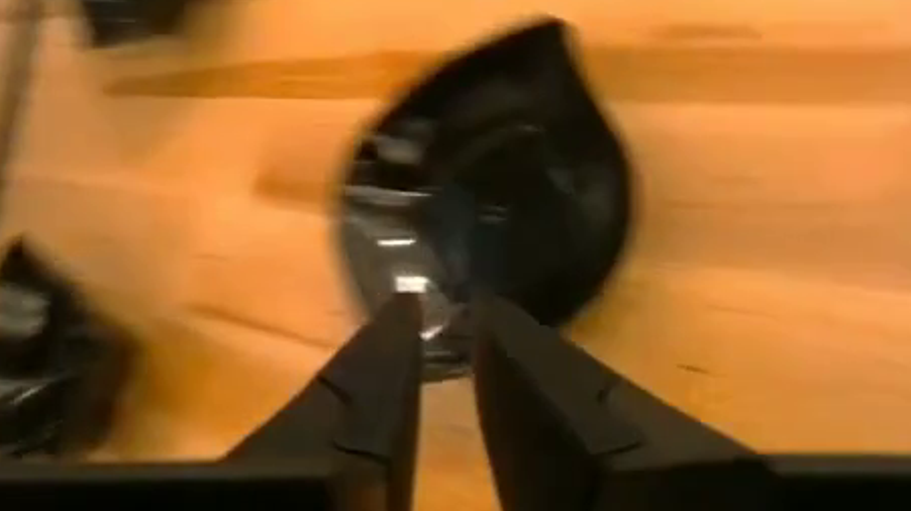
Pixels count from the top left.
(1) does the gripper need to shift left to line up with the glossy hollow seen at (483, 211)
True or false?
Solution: False
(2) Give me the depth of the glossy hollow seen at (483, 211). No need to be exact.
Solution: About 17 centimeters
